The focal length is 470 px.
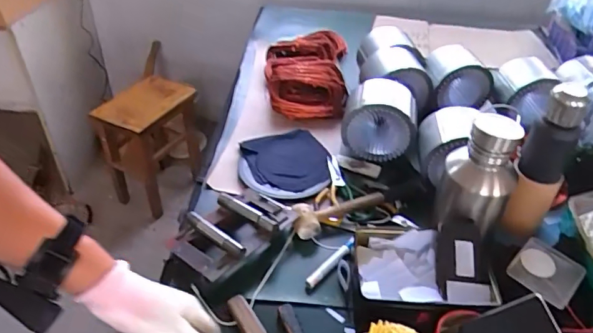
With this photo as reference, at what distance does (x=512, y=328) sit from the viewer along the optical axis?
652mm

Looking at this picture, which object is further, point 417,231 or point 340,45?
point 340,45

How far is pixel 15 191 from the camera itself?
45.3 centimetres

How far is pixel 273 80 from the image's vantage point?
118.3 centimetres

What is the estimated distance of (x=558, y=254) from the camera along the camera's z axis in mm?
822

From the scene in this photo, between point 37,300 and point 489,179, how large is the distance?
648 millimetres

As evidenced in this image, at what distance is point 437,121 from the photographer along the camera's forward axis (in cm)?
95.0

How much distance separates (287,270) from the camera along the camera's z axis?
0.813m

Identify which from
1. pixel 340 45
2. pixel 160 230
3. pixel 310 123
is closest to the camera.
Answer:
pixel 310 123

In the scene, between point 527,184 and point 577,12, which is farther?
point 577,12

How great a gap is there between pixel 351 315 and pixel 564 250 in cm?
39.7

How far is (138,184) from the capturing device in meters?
1.915

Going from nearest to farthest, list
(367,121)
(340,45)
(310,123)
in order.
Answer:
1. (367,121)
2. (310,123)
3. (340,45)

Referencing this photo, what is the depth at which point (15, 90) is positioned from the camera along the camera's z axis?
70.72 inches

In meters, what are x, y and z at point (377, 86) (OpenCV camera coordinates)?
(0.175, -0.172, 1.000)

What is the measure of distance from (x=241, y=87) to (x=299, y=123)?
0.208 meters

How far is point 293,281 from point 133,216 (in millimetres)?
1296

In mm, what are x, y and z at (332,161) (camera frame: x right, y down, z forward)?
(78, -11, 1016)

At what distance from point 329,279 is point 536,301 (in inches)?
12.06

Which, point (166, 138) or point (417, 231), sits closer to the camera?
point (417, 231)

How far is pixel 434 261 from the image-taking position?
2.548 feet

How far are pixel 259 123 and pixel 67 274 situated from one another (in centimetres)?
70.8

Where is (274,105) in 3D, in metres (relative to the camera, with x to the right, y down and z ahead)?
(-0.051, -0.146, 1.120)
